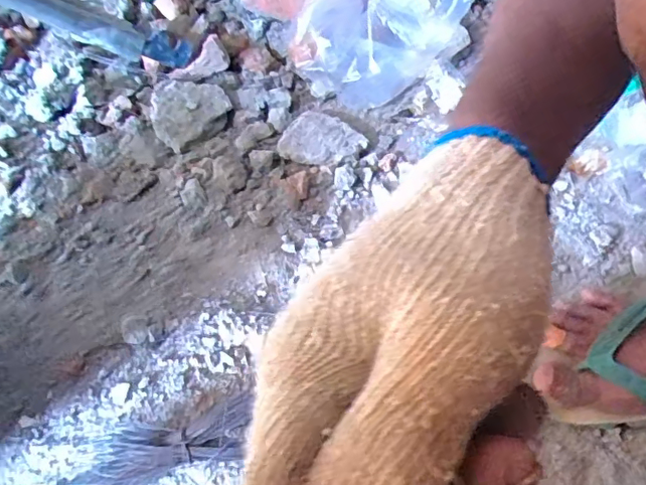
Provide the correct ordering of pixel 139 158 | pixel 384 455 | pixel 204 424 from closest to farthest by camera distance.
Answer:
pixel 384 455
pixel 204 424
pixel 139 158

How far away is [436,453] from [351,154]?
555mm

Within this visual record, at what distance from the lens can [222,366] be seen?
0.507 m

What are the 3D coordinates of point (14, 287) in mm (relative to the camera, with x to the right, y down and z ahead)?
(-306, 44, 561)

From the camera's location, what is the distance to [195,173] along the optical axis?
0.644 m

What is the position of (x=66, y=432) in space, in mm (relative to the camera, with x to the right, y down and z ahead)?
(-214, 158, 471)

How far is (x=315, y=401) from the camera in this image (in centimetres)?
14.3

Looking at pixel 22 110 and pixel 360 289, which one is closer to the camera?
pixel 360 289

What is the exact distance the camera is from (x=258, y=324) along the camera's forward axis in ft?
1.729

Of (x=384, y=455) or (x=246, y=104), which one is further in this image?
(x=246, y=104)

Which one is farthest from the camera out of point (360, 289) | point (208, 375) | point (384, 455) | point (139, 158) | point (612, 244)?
point (139, 158)

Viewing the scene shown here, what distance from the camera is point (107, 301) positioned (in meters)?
0.548

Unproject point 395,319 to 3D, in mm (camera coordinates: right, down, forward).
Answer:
(19, 20, 146)

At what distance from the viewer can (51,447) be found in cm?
46.4

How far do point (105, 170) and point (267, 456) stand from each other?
0.567m

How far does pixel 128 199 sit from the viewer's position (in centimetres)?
62.3

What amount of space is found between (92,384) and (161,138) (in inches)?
11.93

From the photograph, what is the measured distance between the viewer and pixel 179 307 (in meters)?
0.543

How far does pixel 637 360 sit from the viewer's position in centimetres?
44.4

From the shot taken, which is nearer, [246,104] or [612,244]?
[612,244]

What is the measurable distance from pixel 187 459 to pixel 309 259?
9.05 inches

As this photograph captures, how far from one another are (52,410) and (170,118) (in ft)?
1.154

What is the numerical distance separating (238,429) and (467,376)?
1.096 ft
